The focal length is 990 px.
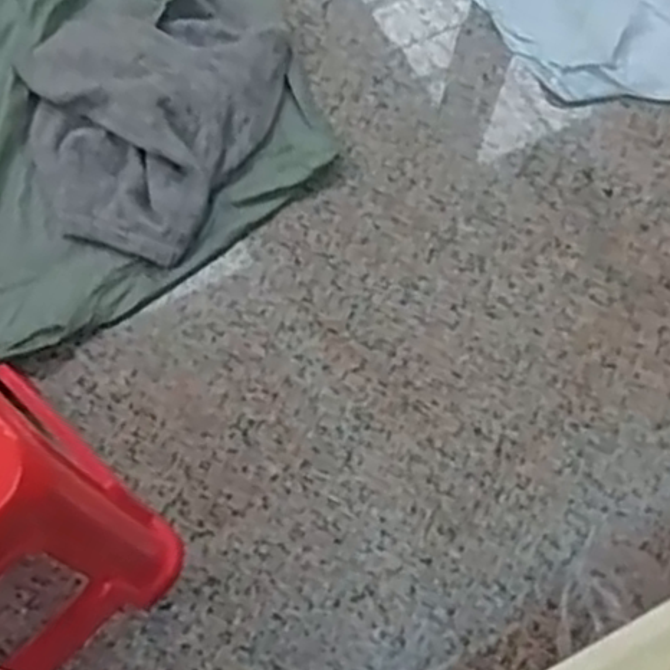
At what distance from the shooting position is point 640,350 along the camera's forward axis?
146.4cm

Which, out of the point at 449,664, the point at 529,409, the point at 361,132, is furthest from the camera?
the point at 361,132

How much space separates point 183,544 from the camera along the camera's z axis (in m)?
1.32

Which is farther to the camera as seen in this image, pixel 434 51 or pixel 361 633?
pixel 434 51

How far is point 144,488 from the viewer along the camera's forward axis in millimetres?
1345

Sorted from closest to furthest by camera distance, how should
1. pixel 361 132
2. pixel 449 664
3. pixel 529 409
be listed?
pixel 449 664
pixel 529 409
pixel 361 132

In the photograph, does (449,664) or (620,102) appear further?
(620,102)

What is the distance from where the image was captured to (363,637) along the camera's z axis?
129.9 centimetres

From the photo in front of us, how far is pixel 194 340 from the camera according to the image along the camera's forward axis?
4.696ft

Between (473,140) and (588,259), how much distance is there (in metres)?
0.26

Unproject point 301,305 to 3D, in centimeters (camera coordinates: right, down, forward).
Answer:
(-5.1, -4.4, 146.1)

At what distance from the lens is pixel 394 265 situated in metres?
1.49

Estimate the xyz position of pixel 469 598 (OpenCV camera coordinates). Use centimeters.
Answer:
(17.8, 35.0, 132.6)

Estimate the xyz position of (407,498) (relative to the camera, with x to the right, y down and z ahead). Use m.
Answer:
(0.099, 0.225, 1.369)

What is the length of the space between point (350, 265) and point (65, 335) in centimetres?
43.2

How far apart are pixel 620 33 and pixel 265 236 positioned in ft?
2.28

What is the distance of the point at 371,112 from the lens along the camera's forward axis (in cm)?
159.1

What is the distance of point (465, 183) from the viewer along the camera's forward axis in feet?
5.09

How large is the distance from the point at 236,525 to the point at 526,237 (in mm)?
617

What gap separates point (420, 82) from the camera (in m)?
1.62

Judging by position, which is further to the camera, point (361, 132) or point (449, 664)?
point (361, 132)

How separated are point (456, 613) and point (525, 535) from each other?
14.2cm

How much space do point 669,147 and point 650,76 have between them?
5.43 inches
